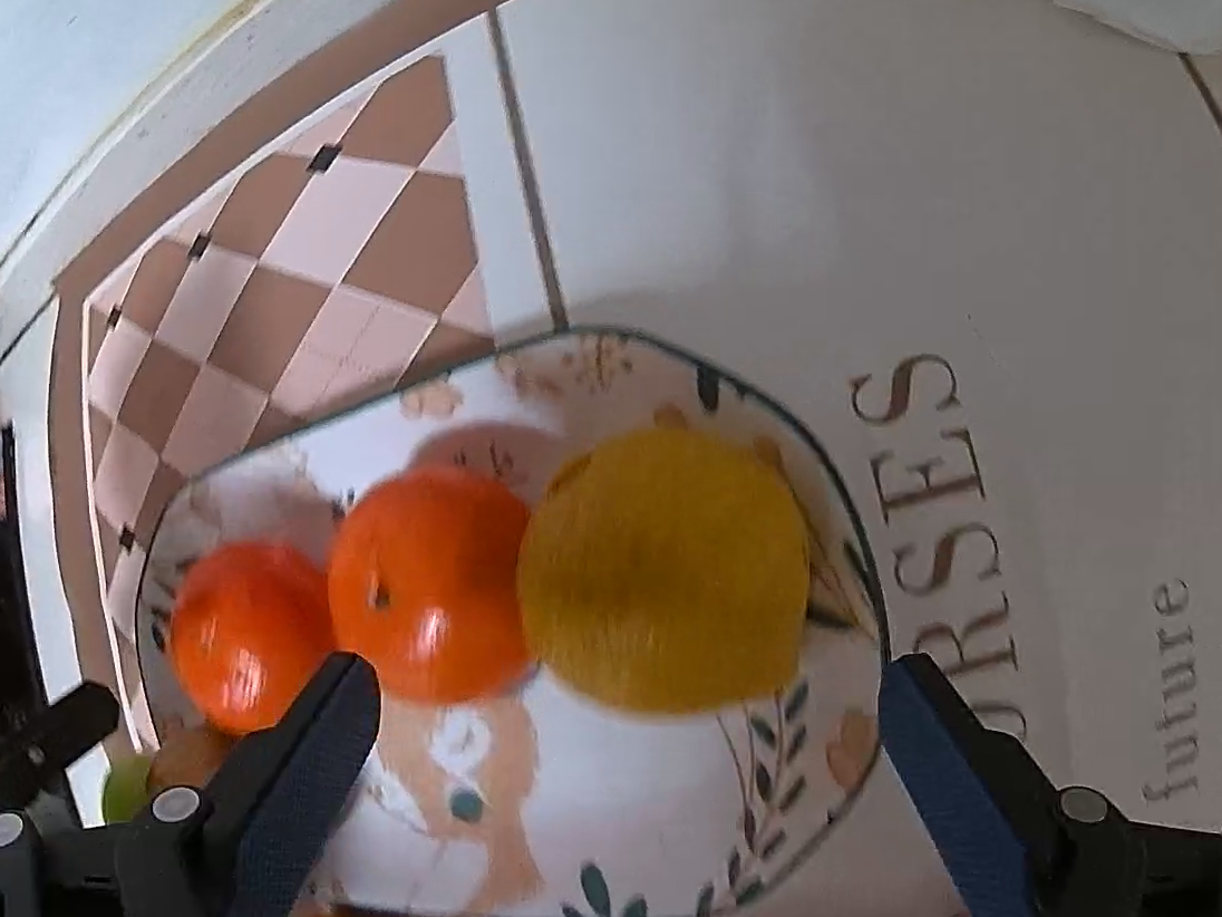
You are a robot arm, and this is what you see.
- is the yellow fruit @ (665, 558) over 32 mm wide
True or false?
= true
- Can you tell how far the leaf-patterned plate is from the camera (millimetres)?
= 189
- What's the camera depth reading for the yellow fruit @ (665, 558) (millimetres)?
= 120
